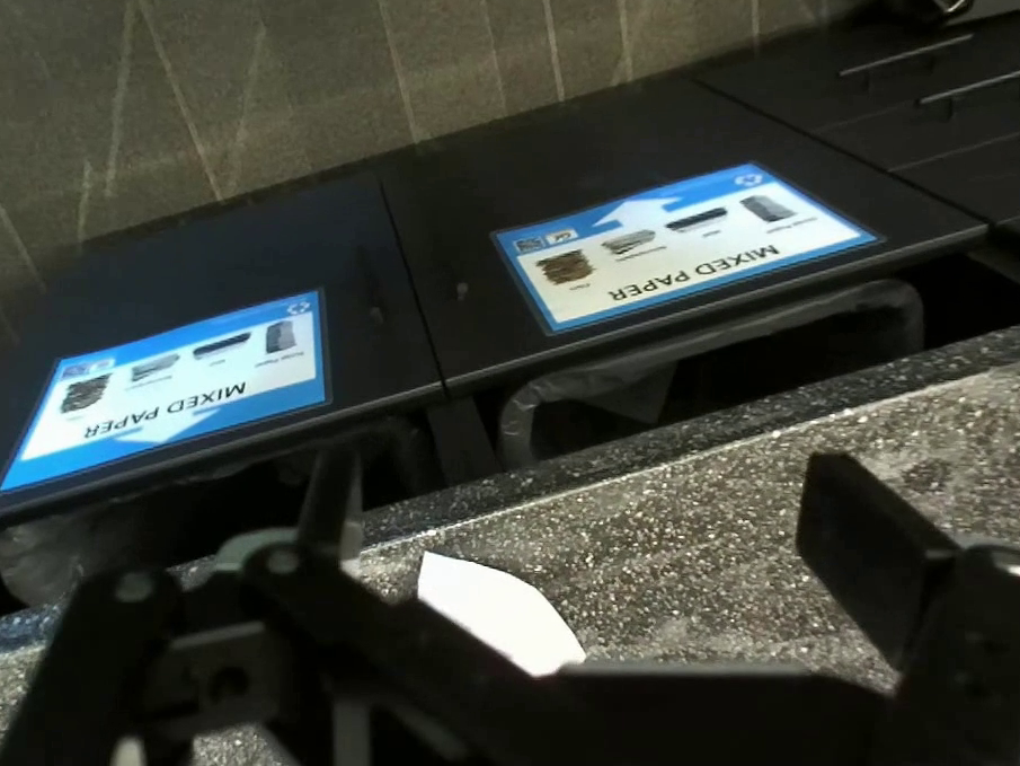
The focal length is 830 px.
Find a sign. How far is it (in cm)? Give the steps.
Position in the image: (717, 228)
Edges: (522, 284), (814, 202)
Apparent size = sqrt((814 - 522)^2 + (284 - 202)^2) = 303 px
Actual size: about 26.7 cm
Depth = focal length * actual size / apparent size = 830 * 26.7 / 303 = 73.1 cm
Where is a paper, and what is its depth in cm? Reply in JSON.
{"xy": [496, 606], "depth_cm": 49.3}
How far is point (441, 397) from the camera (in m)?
0.643
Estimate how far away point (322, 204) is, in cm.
106.8
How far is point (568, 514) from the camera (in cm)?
50.7
